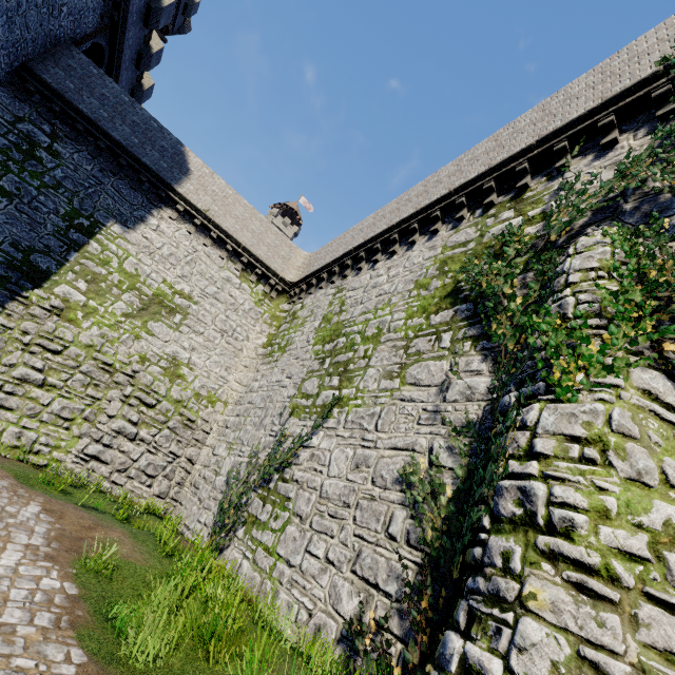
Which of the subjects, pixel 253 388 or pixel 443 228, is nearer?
pixel 443 228

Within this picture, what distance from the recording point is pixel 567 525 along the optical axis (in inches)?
141

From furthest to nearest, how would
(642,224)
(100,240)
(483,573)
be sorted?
(100,240) → (642,224) → (483,573)

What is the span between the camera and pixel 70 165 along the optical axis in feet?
49.1

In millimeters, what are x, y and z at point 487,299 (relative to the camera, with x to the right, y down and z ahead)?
(3434, -880, 7711)

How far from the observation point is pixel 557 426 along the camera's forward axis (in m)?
4.25

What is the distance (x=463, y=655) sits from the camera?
363cm

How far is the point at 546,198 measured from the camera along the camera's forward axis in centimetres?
868

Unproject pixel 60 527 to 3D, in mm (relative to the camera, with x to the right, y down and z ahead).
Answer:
(-6114, 4204, 7453)

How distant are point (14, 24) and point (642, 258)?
21.3 m

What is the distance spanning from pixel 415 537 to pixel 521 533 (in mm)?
2533

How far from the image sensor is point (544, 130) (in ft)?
31.9

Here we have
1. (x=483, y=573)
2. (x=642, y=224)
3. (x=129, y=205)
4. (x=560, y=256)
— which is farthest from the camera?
(x=129, y=205)

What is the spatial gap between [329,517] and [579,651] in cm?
540

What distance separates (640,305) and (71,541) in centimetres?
1118

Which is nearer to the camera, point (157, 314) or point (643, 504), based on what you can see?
point (643, 504)

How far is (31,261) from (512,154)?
711 inches

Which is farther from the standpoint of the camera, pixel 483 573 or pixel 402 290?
pixel 402 290

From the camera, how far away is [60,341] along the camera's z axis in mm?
13406

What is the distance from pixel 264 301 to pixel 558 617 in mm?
18302

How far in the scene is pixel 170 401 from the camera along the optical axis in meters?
15.4

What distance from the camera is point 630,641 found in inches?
115

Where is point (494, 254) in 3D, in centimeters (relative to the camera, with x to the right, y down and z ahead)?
(414, -219, 891)
